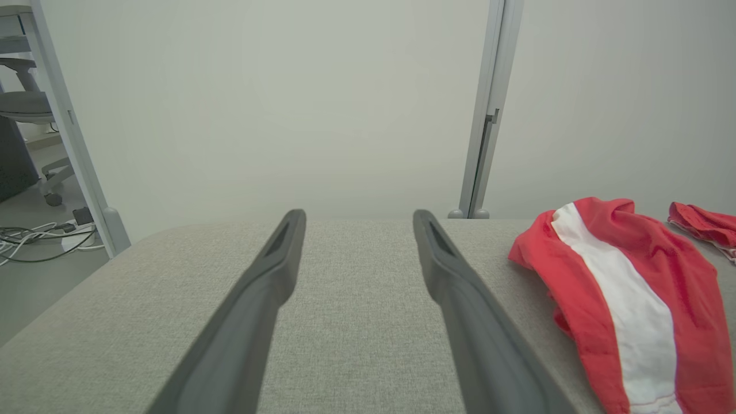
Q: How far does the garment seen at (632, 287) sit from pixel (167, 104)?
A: Straight-line distance, pixel (167, 104) to the garment seen at (632, 287): 85 cm.
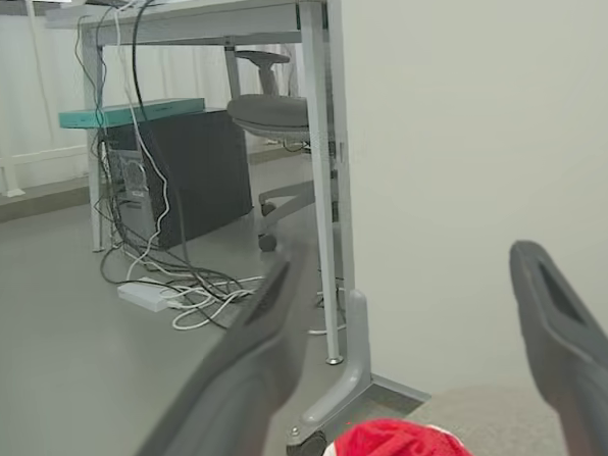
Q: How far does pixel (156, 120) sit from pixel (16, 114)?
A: Straight-line distance, pixel (16, 114) to pixel (156, 120): 95 cm.
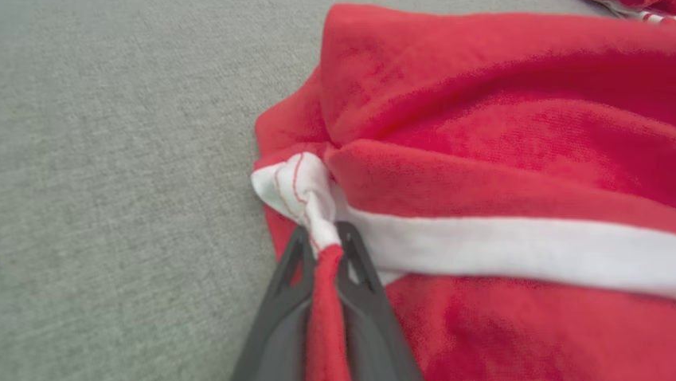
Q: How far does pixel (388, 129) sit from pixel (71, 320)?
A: Straight-line distance, pixel (71, 320) to pixel (388, 129): 9 cm.
